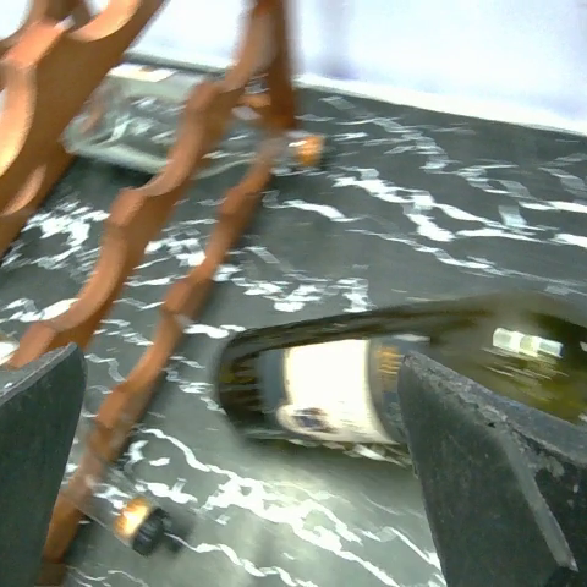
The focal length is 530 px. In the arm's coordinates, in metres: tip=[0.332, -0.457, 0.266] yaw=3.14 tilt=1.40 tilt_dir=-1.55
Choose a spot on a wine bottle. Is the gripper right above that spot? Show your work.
Wine bottle: pixel (306, 382)
Going straight down, the gripper lands at: (290, 502)
Error right in the picture ≈ 0.017 m
Error up in the picture ≈ 0.045 m
Picture right, in the arm's axes = (cos(yaw), sin(yaw)) = (cos(3.14), sin(3.14)) = (-1.000, 0.002)
Picture up, in the arm's axes = (-sin(yaw), cos(yaw)) = (-0.002, -1.000)
Move = error right × picture right + error up × picture up = 0.017 × (-1.000, 0.002) + 0.045 × (-0.002, -1.000) = (-0.017, -0.045) m
New position = tip + move = (0.332, -0.457) + (-0.017, -0.045) = (0.315, -0.502) m
Distance to move = √((-0.017)² + (-0.045)²) = 0.048 m
Lined up (within 0.02 m)? 0.048 ≥ 0.02, so no
